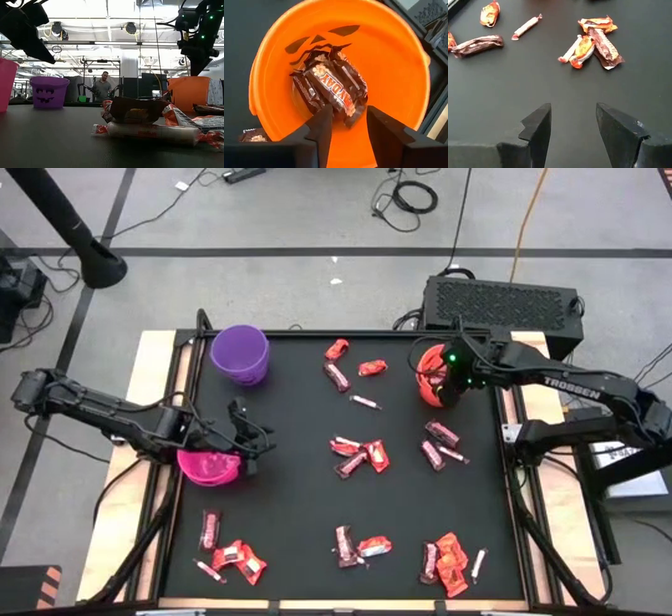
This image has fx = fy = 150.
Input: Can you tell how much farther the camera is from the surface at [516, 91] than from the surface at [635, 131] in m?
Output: Depth difference is 0.199 metres.
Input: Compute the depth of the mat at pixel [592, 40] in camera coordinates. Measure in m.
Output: Estimated at 0.294 metres.
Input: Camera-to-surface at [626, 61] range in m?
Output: About 0.287 metres.
